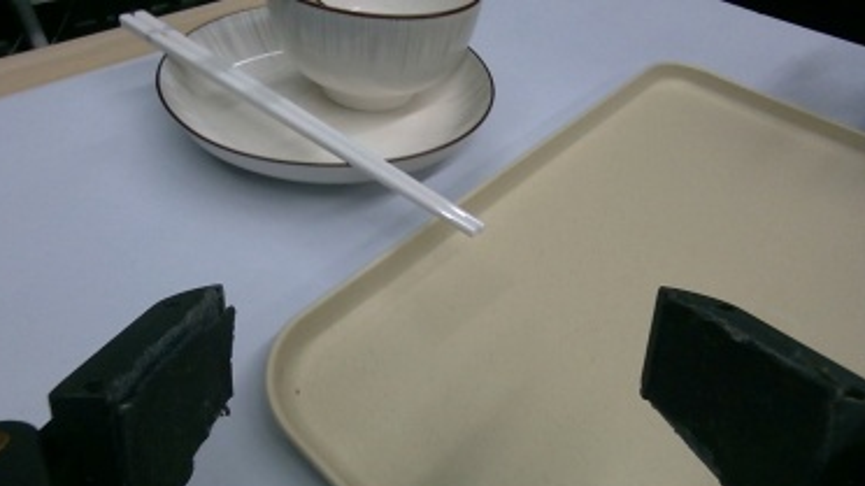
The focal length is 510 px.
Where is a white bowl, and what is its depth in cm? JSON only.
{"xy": [373, 49], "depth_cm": 23.8}
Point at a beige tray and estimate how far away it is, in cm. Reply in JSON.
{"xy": [452, 380], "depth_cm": 19.3}
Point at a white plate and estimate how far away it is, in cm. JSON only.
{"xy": [415, 133], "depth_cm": 28.6}
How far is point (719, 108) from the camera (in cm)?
34.9
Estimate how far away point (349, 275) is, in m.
0.227
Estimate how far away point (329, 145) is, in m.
0.224
